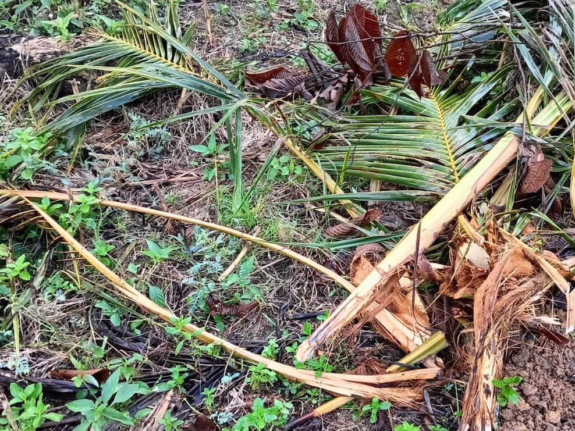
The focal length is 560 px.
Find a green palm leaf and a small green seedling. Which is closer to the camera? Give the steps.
Green palm leaf: at (125, 70), depth ~ 168.8 cm
Small green seedling: at (105, 406), depth ~ 131.2 cm
Compare the depths: 131.2 < 168.8
Closer to the camera: small green seedling
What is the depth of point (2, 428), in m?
1.301
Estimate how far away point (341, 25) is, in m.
1.694
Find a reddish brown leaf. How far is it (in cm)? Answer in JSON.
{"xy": [360, 41], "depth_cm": 168.2}
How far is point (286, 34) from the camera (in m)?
2.198
